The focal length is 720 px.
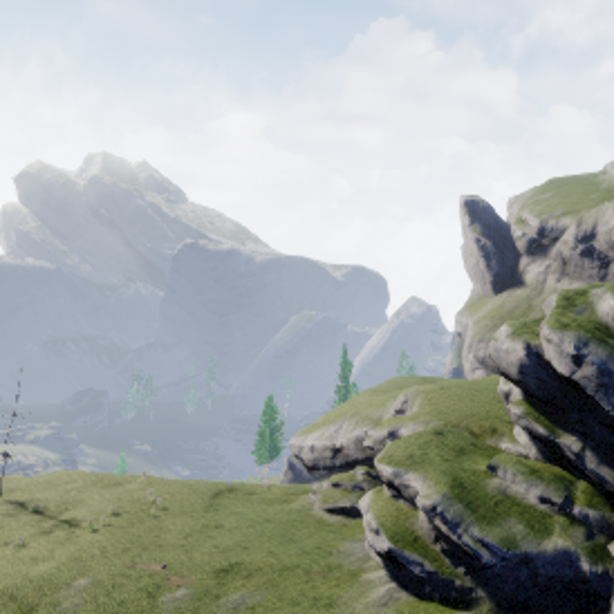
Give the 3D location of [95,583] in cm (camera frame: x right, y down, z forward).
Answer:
(-971, 1332, 3871)

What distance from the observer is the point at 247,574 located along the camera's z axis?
39.5 m

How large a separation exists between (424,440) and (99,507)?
21.8m

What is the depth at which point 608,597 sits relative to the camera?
31.5 meters

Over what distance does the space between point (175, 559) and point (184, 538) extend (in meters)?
2.69

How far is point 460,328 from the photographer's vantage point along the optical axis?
76.5 meters

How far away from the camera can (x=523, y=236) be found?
70669 mm

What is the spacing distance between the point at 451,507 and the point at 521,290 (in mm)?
38208

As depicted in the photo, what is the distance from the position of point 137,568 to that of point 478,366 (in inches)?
1380

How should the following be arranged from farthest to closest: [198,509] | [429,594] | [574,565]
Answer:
[198,509] → [429,594] → [574,565]

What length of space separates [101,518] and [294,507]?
11.6 metres

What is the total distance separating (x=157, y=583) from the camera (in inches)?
1526

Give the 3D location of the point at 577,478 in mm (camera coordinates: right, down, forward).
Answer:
(14296, 8947, 36253)

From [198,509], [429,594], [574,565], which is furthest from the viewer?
[198,509]

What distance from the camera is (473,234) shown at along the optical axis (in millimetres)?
75474

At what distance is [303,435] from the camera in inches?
2486

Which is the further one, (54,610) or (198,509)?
(198,509)

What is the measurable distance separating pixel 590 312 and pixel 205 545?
25.0 meters

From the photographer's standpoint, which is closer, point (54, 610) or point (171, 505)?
point (54, 610)

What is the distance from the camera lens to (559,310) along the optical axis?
3785 cm

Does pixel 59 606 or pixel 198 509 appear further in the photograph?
pixel 198 509

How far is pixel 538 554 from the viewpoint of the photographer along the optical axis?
33.2 meters

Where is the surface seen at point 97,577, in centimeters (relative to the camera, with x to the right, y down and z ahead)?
(-980, 1325, 3942)
